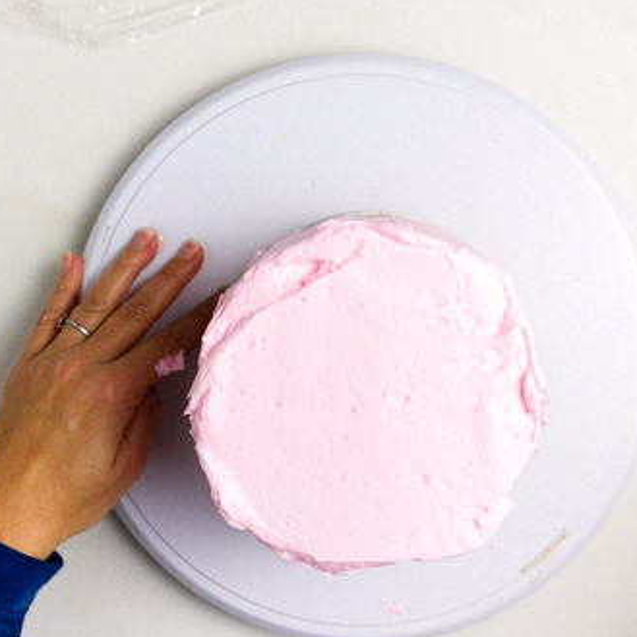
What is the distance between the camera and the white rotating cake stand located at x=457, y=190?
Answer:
About 55.9 cm.
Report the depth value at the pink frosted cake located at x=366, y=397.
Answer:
About 45.7 cm.
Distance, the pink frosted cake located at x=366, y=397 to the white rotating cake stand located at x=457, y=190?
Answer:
About 15.7 cm.
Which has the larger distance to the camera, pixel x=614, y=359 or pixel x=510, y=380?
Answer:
Pixel x=614, y=359.
